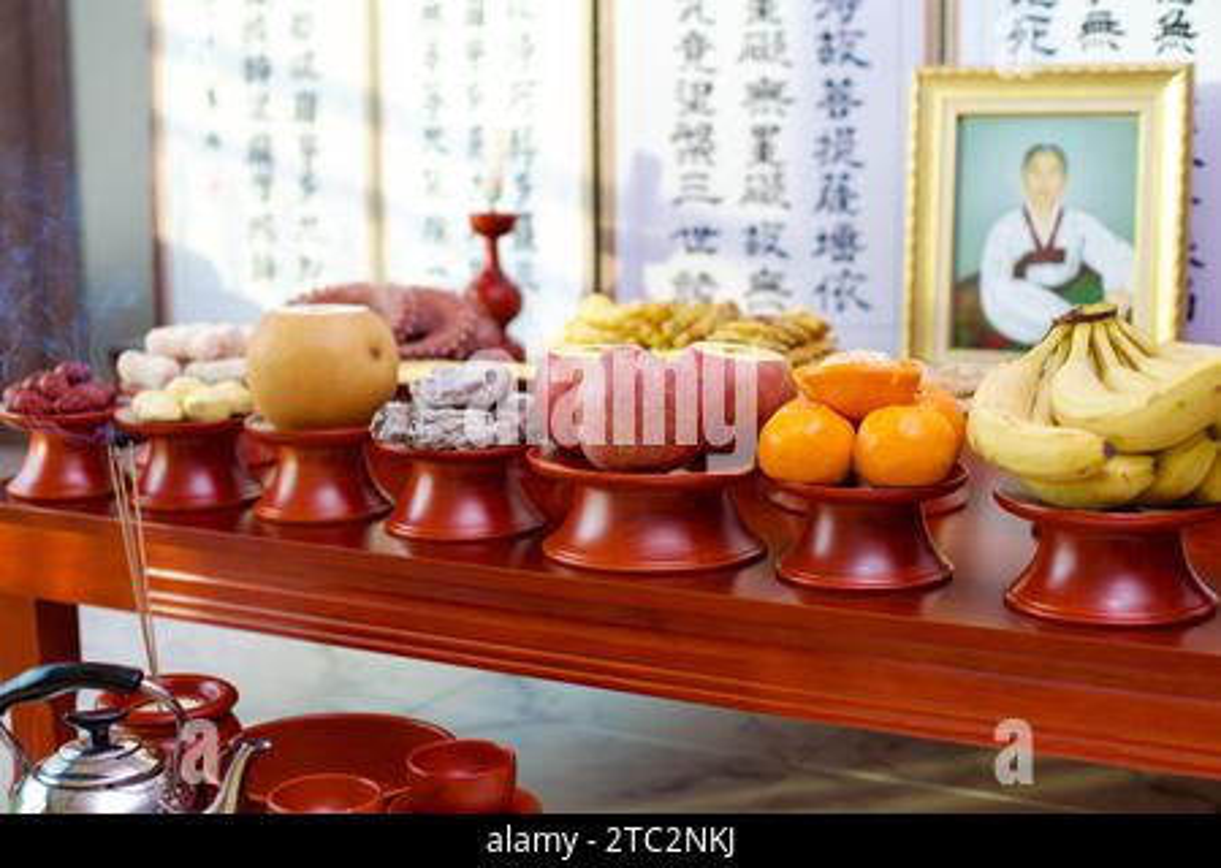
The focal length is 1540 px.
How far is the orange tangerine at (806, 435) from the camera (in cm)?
123.6
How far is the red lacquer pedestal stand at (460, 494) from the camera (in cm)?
142.0
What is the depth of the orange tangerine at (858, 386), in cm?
127.8
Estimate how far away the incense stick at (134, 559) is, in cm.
106.2
